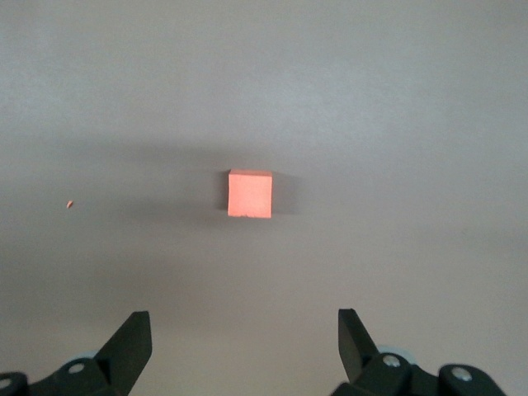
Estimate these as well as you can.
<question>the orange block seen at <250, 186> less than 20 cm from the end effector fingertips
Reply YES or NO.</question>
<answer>NO.</answer>
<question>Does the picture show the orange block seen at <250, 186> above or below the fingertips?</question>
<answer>Above.</answer>
